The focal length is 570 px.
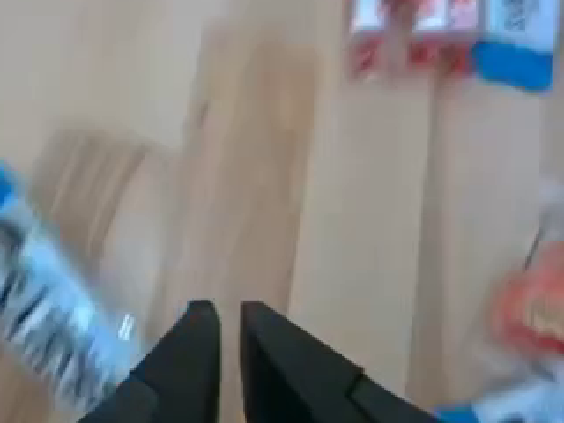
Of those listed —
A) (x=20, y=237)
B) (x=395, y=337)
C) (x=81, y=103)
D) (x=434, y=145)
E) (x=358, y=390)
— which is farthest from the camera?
(x=434, y=145)

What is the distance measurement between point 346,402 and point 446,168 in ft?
0.526

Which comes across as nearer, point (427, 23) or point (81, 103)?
point (81, 103)

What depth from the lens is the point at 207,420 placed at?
63 millimetres

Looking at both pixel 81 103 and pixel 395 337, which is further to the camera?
pixel 395 337

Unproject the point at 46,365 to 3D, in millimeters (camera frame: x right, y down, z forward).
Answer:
(-67, 44, 153)

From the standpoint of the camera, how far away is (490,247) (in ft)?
0.708

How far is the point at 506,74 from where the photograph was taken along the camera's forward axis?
232mm

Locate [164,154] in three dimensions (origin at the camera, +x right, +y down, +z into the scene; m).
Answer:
(-0.038, -0.018, 0.181)

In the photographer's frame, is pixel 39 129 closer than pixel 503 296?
Yes

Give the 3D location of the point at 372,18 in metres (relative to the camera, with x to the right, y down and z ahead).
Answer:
(0.030, -0.067, 0.208)

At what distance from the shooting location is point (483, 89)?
0.229 meters

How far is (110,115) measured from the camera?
0.581ft

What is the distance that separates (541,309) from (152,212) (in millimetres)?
138

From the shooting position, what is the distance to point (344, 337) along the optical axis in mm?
189

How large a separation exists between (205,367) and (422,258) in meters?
0.142

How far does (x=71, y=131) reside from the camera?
0.563 ft

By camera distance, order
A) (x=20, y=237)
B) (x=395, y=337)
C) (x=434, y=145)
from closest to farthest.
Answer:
(x=20, y=237) < (x=395, y=337) < (x=434, y=145)

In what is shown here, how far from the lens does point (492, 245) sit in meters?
0.216

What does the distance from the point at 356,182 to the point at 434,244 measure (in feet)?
0.113

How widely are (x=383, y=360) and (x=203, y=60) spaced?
0.378 feet

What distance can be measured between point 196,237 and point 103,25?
77 mm

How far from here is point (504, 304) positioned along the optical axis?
212 mm
